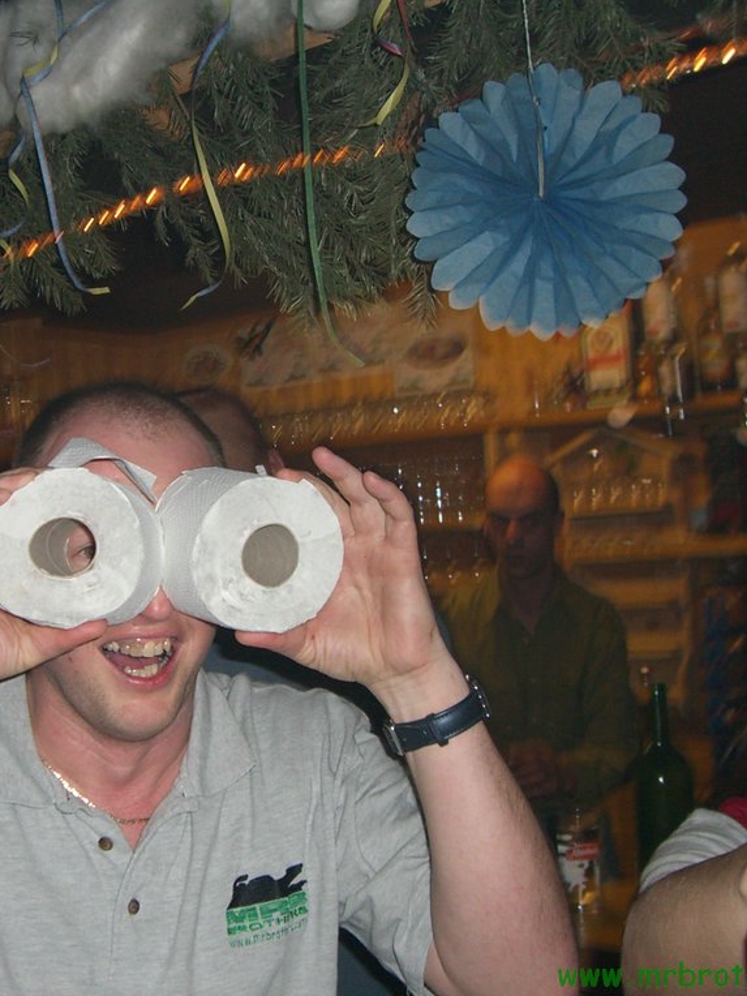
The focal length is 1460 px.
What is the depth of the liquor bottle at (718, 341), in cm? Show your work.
Opposite edges: (711, 276), (716, 393)
True span: about 28.3 cm
Span in the image = sqrt((716 - 711)^2 + (393 - 276)^2) = 117 px
Distance = focal length * true span / span in the image = 1460 * 28.3 / 117 = 353.1 cm
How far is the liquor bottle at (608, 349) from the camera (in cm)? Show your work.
Opposite edges: (608, 317), (614, 403)
True span: about 21.1 cm
Span in the image = sqrt((614 - 608)^2 + (403 - 317)^2) = 86 px
Distance = focal length * true span / span in the image = 1460 * 21.1 / 86 = 358.2 cm
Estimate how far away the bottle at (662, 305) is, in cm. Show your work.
Opposite edges: (657, 277), (664, 347)
True span: about 16.9 cm
Span in the image = sqrt((664 - 657)^2 + (347 - 277)^2) = 70 px
Distance = focal length * true span / span in the image = 1460 * 16.9 / 70 = 352.5 cm
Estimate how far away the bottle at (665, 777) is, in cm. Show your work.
Opposite edges: (651, 685), (651, 857)
True span: about 29.4 cm
Span in the image = 857 - 685 = 172 px
Distance = focal length * true span / span in the image = 1460 * 29.4 / 172 = 249.6 cm
